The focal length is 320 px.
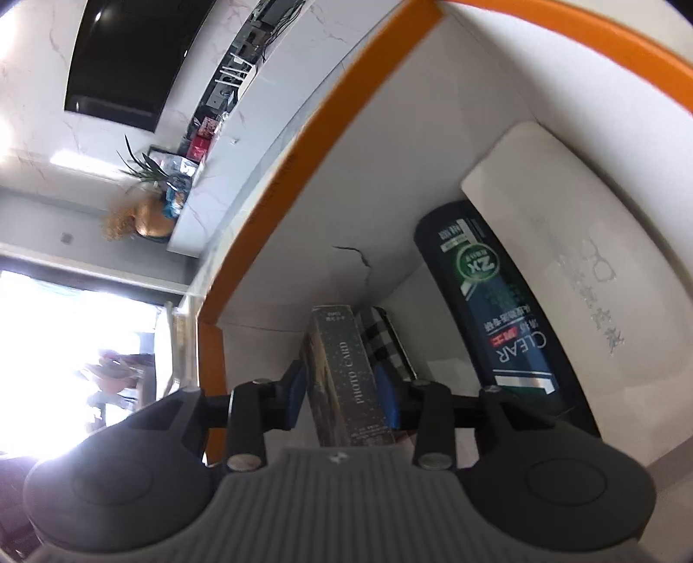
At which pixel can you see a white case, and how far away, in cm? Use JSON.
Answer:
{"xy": [585, 260], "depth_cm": 9.8}

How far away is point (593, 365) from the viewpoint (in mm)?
89

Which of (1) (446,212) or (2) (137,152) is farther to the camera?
(2) (137,152)

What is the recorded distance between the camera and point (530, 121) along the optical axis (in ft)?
0.40

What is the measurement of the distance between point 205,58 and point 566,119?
191.3cm

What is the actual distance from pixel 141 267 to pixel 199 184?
115.2 cm

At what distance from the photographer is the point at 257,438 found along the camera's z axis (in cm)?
6.5

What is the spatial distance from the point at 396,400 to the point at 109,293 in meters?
3.03

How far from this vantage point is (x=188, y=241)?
2.39 m

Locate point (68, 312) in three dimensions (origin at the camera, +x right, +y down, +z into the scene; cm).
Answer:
(-238.5, 17.8, 210.2)

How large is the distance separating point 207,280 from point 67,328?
2567 mm

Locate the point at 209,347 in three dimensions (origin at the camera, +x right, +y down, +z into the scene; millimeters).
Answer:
(-75, 32, 176)

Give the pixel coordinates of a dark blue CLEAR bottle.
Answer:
(490,312)

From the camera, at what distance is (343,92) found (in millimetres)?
105

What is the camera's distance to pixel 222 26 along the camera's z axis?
1182mm

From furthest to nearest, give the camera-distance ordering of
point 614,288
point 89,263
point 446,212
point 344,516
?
1. point 89,263
2. point 446,212
3. point 614,288
4. point 344,516

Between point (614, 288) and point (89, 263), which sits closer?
point (614, 288)

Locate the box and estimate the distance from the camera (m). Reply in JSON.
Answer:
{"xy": [347, 113], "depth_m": 0.112}

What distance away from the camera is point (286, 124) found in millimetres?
1596

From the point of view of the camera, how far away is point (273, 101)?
145.4 cm
